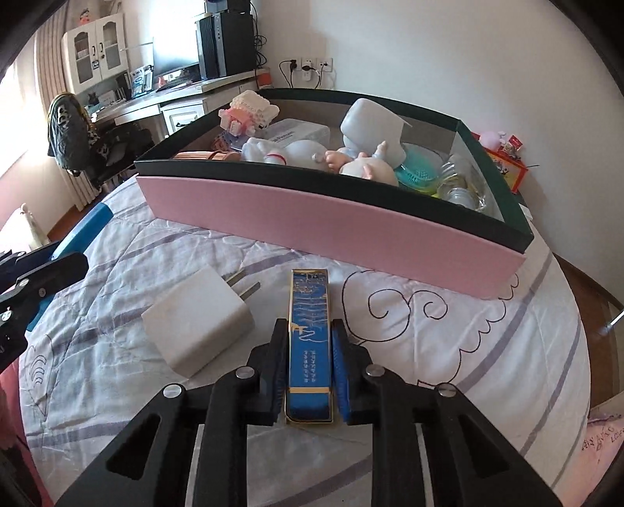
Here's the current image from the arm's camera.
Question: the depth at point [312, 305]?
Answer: 12 centimetres.

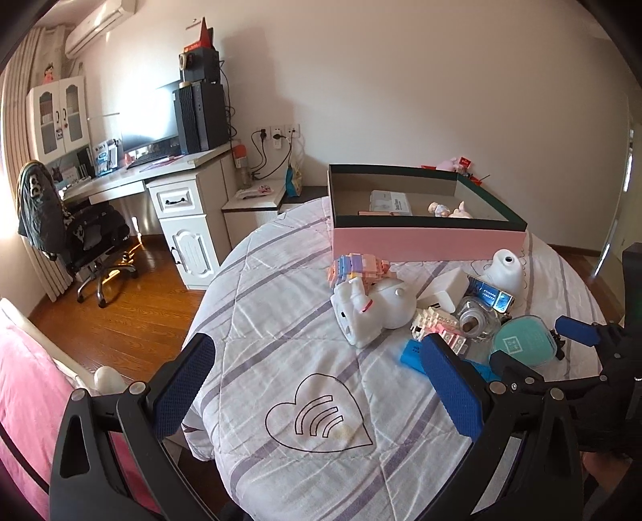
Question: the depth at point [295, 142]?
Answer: 130 centimetres.

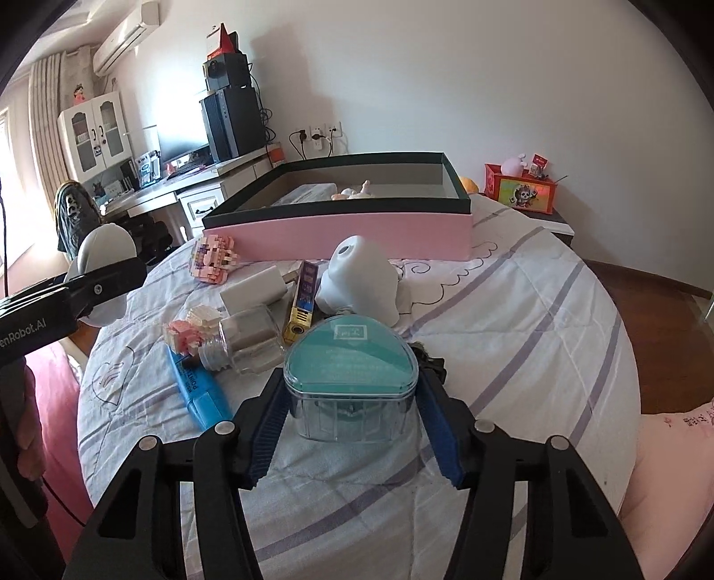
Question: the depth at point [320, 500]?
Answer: 10 centimetres.

